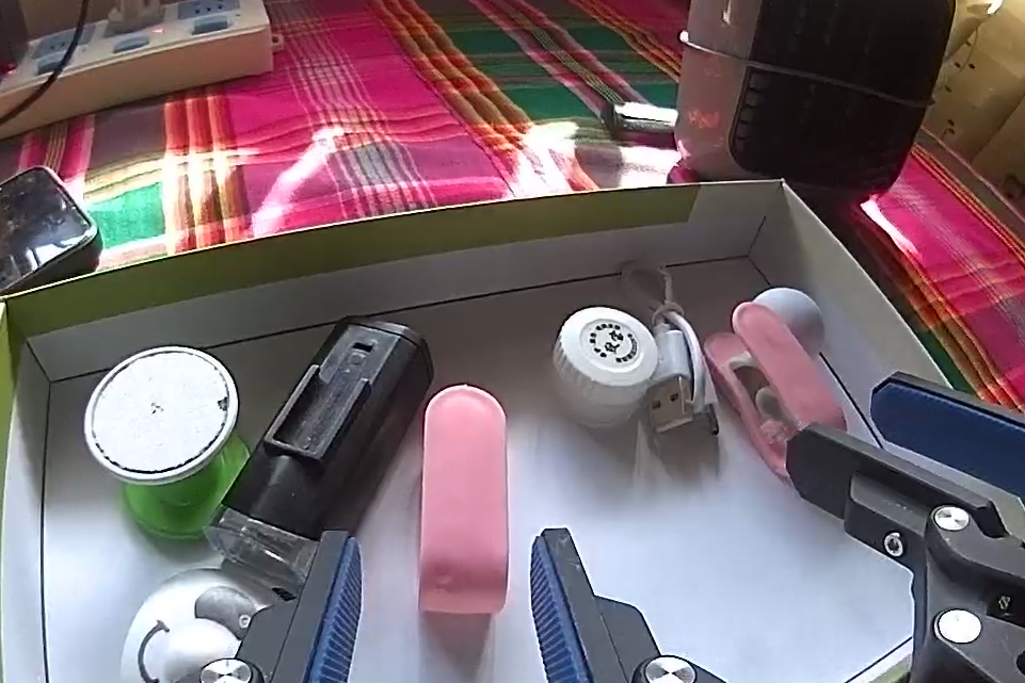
Between the white cap near (605, 353) and the green spool, the one lying at greater depth is the white cap.
